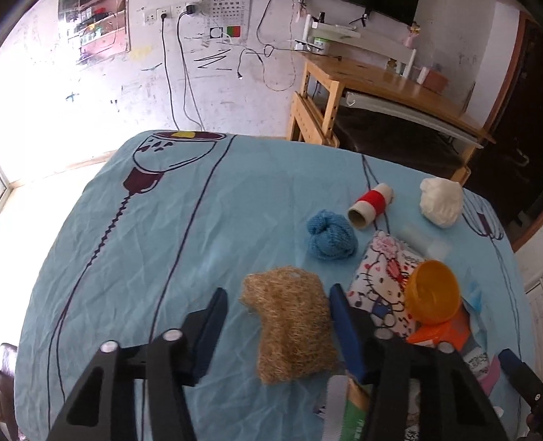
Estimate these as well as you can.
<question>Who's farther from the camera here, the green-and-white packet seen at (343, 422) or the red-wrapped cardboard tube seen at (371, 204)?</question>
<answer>red-wrapped cardboard tube</answer>
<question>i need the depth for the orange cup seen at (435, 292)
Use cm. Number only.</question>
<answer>11.0</answer>
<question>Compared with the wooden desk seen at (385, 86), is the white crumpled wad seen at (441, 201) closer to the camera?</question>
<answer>Yes.</answer>
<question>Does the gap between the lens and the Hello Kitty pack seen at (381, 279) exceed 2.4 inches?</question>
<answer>Yes.</answer>
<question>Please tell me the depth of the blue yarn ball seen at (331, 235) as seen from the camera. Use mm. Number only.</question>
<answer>147</answer>
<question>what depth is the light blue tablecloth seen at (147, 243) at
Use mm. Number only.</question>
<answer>156</answer>
